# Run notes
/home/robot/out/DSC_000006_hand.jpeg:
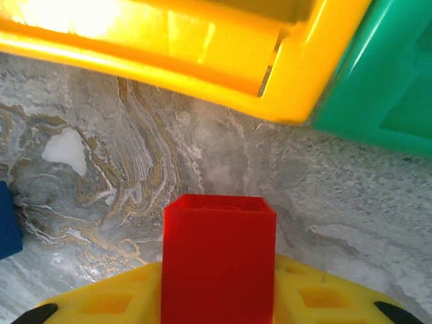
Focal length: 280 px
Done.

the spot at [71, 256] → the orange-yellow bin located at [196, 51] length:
0.103 m
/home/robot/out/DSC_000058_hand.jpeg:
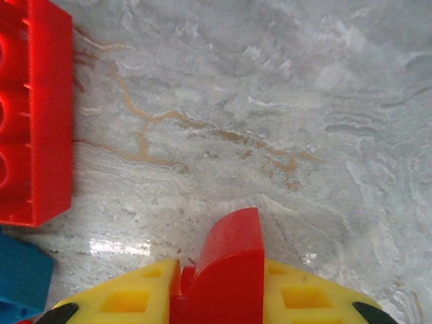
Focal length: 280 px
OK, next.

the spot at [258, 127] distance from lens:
0.096 m
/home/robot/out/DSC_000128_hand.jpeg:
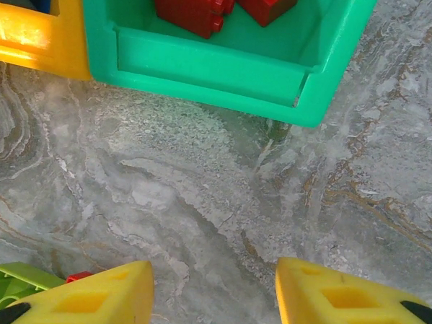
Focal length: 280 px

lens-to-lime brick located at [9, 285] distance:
0.132 m
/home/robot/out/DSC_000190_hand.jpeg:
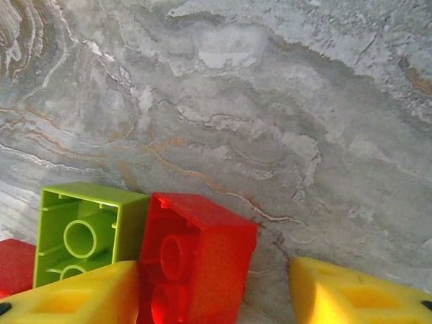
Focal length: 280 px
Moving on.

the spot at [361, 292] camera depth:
0.071 m
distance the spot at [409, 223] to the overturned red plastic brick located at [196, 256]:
0.068 m
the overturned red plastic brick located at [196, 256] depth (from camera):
0.076 m
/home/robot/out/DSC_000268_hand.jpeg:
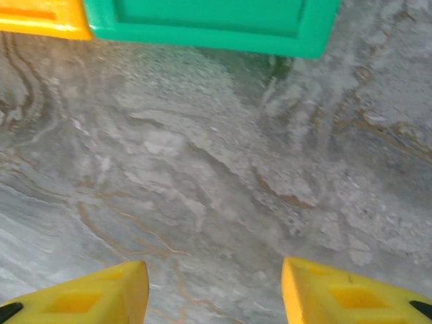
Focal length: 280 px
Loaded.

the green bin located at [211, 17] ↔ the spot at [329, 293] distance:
0.128 m
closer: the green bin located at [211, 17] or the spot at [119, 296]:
The spot at [119, 296]
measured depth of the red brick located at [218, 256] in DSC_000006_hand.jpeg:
0.077 m
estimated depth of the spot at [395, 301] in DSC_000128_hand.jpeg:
0.063 m
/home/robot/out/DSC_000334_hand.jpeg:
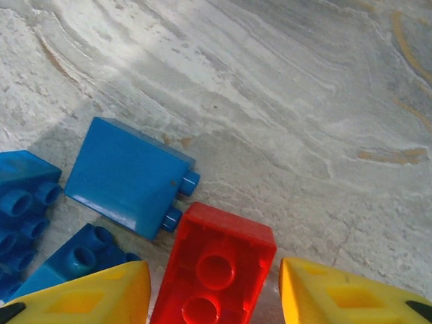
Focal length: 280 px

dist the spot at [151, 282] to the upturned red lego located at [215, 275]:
0.042 m
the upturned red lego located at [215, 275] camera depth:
0.091 m
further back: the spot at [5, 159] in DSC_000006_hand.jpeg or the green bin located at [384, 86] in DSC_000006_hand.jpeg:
The spot at [5, 159] in DSC_000006_hand.jpeg
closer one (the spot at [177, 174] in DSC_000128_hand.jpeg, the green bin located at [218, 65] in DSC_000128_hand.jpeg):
The green bin located at [218, 65] in DSC_000128_hand.jpeg
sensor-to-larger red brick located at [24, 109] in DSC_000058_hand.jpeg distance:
0.080 m
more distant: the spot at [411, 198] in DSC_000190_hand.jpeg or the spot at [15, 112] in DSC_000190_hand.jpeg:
The spot at [15, 112] in DSC_000190_hand.jpeg
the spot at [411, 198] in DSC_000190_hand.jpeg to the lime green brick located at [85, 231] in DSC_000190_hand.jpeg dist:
0.108 m
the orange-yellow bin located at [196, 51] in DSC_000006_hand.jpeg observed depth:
0.078 m
